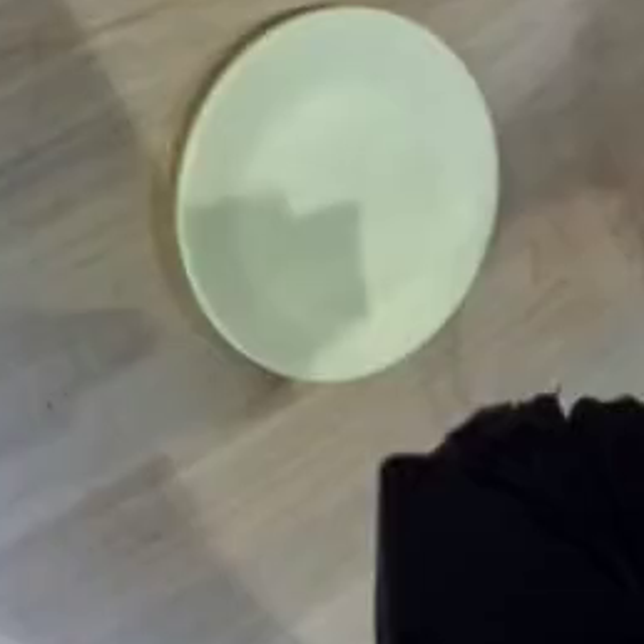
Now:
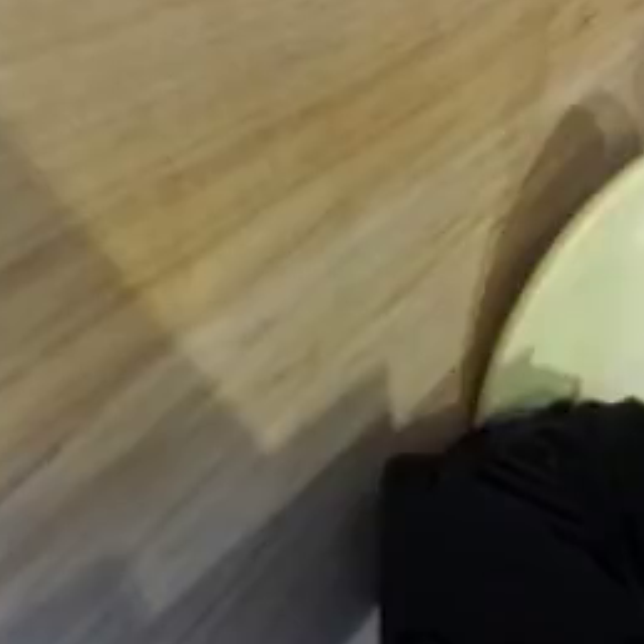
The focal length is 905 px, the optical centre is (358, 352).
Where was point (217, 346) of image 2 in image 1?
out of view
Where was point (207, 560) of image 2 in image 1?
out of view
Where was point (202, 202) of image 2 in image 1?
out of view
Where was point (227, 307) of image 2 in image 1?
out of view
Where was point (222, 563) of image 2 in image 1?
out of view
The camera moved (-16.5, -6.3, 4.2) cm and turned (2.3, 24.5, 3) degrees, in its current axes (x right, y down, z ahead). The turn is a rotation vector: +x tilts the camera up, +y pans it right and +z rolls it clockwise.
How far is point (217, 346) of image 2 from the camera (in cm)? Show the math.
In image 1: out of view, so can't triangulate
Depth ≈ 11.6 cm
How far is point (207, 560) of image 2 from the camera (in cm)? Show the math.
In image 1: out of view, so can't triangulate
Depth ≈ 12.6 cm
